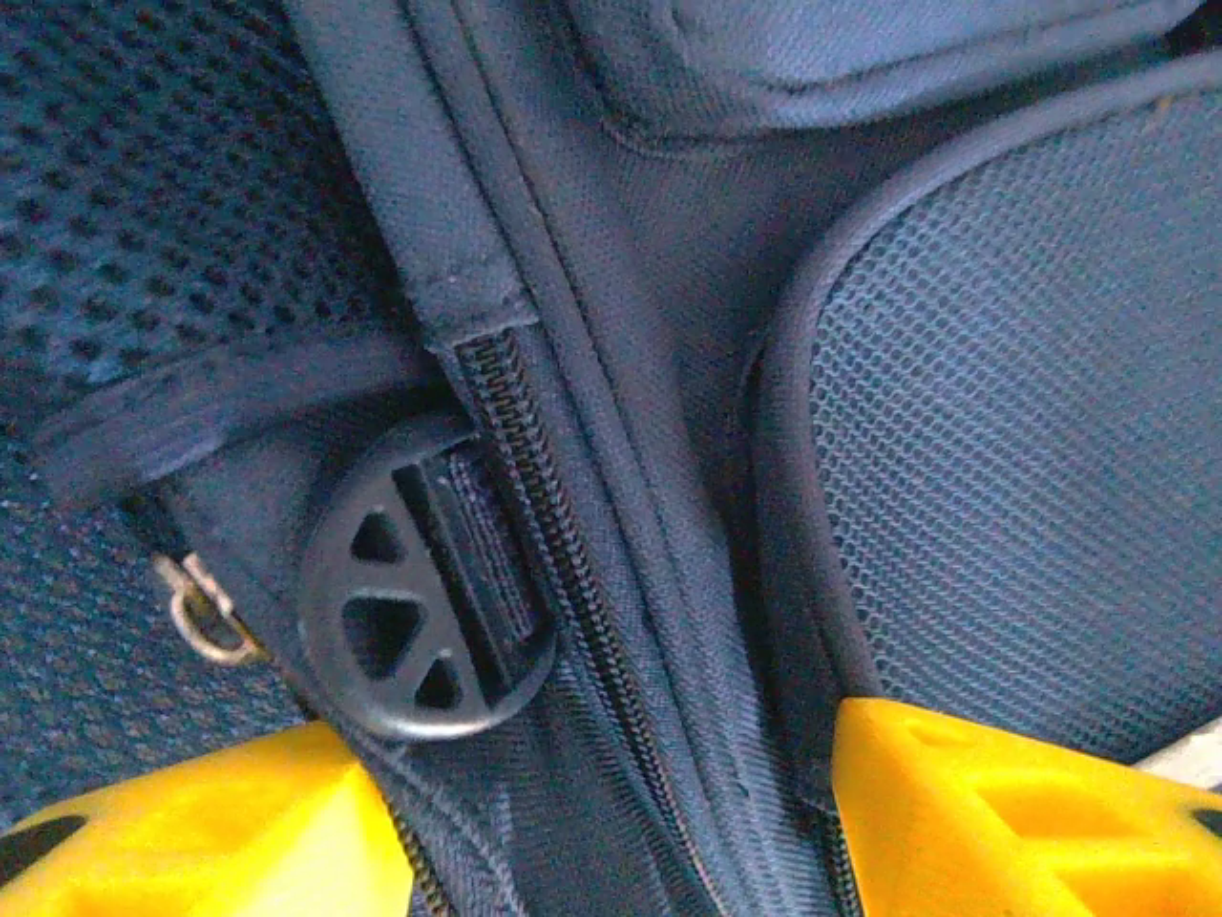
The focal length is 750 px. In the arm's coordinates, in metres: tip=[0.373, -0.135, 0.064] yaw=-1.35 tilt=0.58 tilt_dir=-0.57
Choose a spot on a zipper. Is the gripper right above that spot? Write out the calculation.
Zipper: pixel (493, 363)
Going straight down, the gripper lands at: (630, 741)
Error right in the picture ≈ -0.018 m
Error up in the picture ≈ 0.045 m
Picture right, in the arm's axes = (cos(yaw), sin(yaw)) = (cos(-1.35), sin(-1.35)) = (0.219, -0.976)
Picture up, in the arm's axes = (-sin(yaw), cos(yaw)) = (0.976, 0.219)
Move = error right × picture right + error up × picture up = -0.018 × (0.219, -0.976) + 0.045 × (0.976, 0.219) = (0.040, 0.027) m
Goal = tip + move = (0.373, -0.135) + (0.040, 0.027) = (0.413, -0.108) m
Length of the move = √(0.040² + 0.027²) = 0.048 m
Lined up (within 0.02 m)? 0.048 ≥ 0.02, so no
